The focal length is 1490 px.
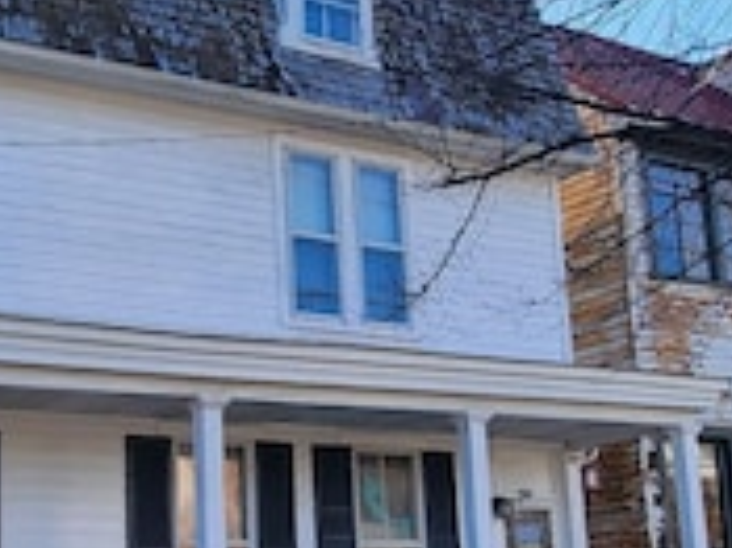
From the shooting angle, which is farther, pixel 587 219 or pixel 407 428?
pixel 587 219

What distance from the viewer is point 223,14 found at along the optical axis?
13299mm

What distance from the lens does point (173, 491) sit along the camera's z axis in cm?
1234

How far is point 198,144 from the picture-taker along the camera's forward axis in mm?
12828

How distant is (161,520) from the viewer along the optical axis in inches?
481

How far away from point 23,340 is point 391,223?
4738 mm

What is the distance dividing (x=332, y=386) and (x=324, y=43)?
3716 millimetres

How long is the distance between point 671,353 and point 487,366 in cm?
528

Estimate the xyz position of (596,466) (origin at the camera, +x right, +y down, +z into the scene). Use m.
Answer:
(2.60, 2.20, 17.07)

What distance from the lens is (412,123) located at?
1367cm

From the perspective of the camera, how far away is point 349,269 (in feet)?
44.2

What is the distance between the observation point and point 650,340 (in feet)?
56.3

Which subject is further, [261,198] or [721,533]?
[721,533]

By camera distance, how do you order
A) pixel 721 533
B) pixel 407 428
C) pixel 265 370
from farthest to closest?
pixel 721 533
pixel 407 428
pixel 265 370

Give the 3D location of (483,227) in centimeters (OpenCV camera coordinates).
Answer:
(112, -44, 1458)

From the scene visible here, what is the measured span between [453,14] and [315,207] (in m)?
2.85

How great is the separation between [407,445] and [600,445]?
9.47 ft

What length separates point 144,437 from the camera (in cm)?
1226

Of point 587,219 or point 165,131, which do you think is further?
point 587,219

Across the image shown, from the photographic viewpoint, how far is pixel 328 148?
44.6 feet

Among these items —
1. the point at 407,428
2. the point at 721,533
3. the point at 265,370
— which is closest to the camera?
the point at 265,370

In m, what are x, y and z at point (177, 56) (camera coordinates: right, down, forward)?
(-1.60, -1.83, 12.58)

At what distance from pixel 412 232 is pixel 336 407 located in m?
2.50
